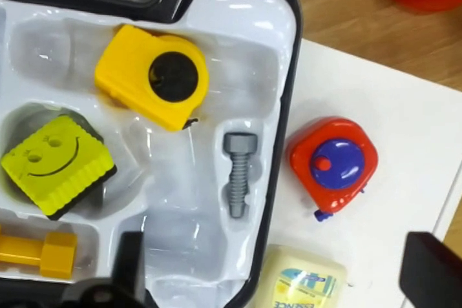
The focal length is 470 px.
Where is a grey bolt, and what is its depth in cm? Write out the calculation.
Location: (240, 141)
Endpoints: (240, 132), (240, 217)
Size in pixels = 217 − 132 = 85 px
True size ≈ 5.3 cm
Depth = focal length × true size / size in pixels = 470 × 5.3 / 85 = 29.3 cm
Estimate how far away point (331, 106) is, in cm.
34.1
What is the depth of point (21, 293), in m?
0.293
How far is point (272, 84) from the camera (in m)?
0.286
